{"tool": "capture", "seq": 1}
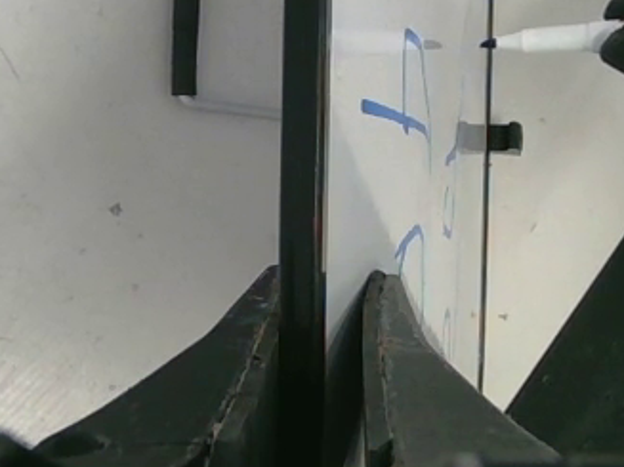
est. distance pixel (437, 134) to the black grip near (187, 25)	0.15 meters
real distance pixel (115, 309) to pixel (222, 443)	0.26 meters
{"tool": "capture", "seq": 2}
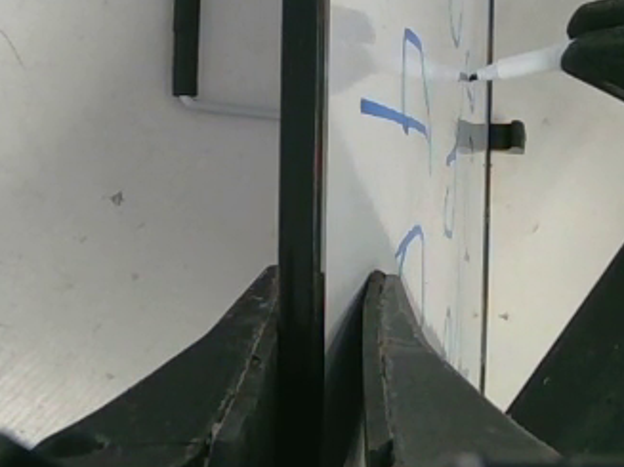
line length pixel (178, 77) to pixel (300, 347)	0.24 meters
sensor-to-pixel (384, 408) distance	0.09 meters
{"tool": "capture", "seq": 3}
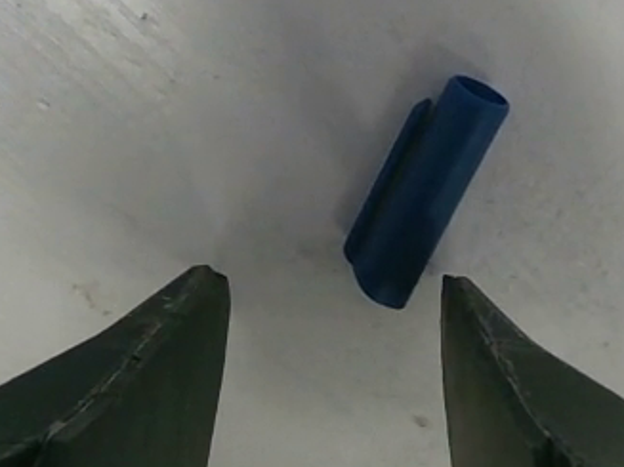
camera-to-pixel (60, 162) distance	0.15 meters
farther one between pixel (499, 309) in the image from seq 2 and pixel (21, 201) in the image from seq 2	Pixel (499, 309) in the image from seq 2
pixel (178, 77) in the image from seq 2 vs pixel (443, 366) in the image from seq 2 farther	Pixel (178, 77) in the image from seq 2
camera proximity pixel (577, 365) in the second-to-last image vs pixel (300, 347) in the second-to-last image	Pixel (300, 347) in the second-to-last image
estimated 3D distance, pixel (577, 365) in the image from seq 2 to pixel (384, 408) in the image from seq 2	0.40 meters
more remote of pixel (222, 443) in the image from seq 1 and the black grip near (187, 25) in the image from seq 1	The black grip near (187, 25) in the image from seq 1
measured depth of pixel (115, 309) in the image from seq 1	0.33 meters
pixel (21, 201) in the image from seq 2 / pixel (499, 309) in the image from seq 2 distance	0.24 meters
